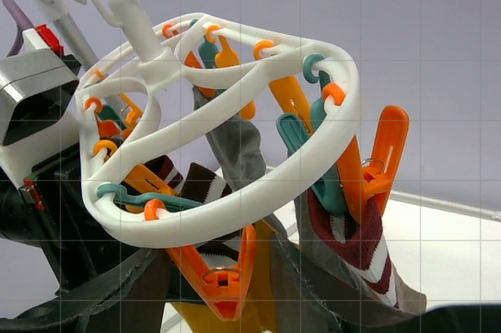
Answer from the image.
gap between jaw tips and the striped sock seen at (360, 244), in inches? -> 2.4
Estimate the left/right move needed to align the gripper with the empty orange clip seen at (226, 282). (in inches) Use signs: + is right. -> 0.1
